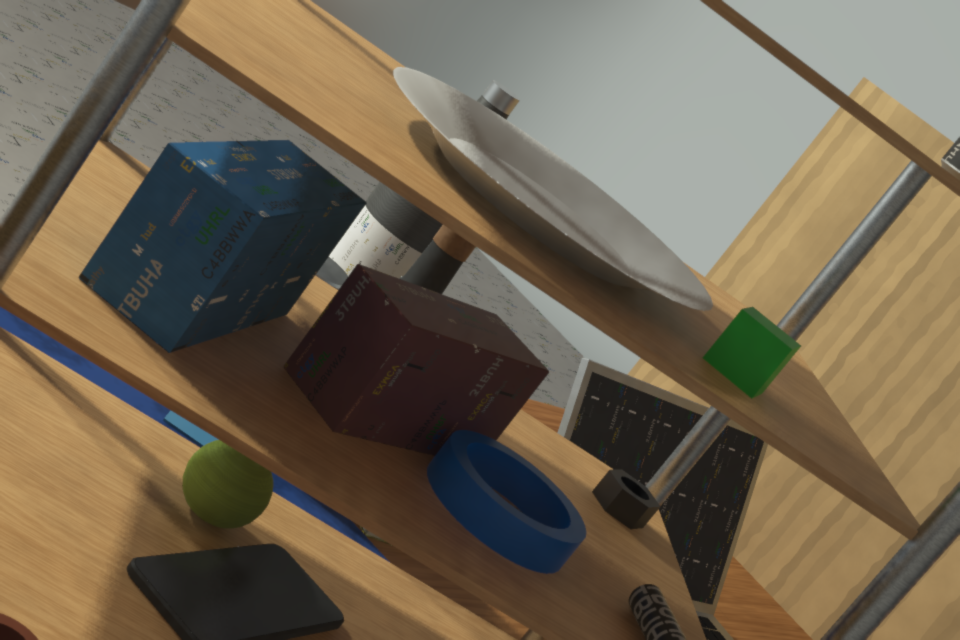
Find the difference in distance from the camera, the spot at (401, 248) versus the spot at (90, 368). Answer in cm.
22.9
In terms of distance from the camera, by what margin does the nut seen at (626, 499) exceed the block seen at (751, 351) (cm)?
21.5
Along the viewing direction, how far away is the phone seen at (235, 594) (cm)?
97.0
